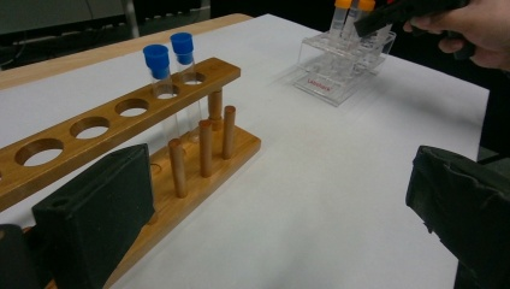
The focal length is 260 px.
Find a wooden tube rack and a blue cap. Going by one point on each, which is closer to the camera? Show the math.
Wooden tube rack: at (23, 178), depth: about 13.1 cm
Blue cap: at (156, 51), depth: about 17.6 cm
Compare the depths: 13.1 < 17.6
Closer: wooden tube rack
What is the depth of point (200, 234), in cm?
21.0
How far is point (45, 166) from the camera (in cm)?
13.8
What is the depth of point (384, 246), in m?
0.217
